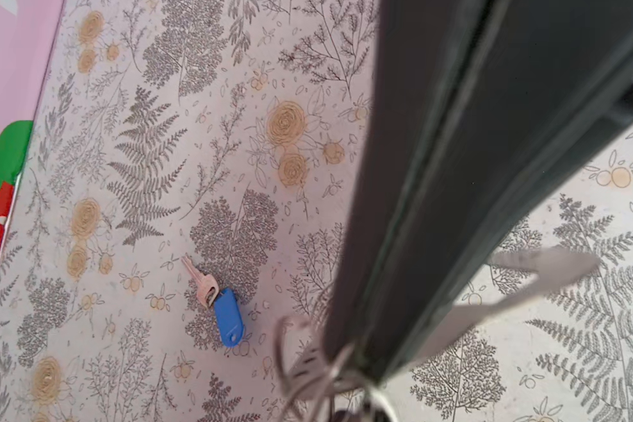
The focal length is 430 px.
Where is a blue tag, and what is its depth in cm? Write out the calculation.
Pixel: (229, 319)
Opposite edges: (221, 291), (235, 345)
Apparent size = √((235 - 221)² + (345 - 291)²) = 56 px
Real size ≈ 4.4 cm
Distance = focal length × real size / apparent size = 430 × 4.4 / 56 = 33.8 cm
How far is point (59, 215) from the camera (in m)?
0.455
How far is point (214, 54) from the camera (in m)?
0.429
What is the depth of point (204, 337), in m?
0.364
